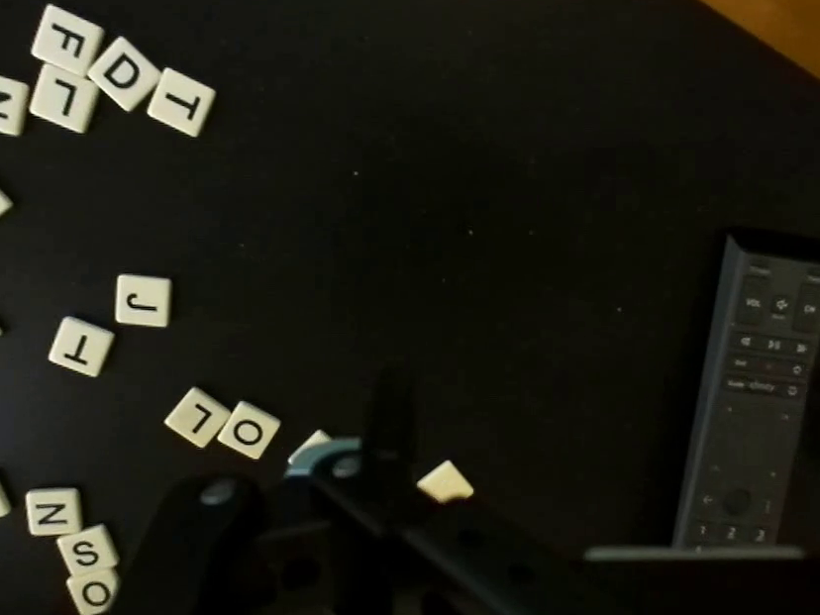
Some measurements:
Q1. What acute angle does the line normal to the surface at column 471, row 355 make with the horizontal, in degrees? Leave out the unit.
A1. 90

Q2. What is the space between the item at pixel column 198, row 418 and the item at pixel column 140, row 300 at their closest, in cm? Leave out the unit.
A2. 3

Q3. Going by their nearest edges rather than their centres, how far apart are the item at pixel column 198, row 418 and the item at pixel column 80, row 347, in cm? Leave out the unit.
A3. 3

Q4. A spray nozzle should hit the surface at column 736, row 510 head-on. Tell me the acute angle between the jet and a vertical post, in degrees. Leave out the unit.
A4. 3

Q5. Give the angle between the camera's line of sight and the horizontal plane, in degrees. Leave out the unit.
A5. 76

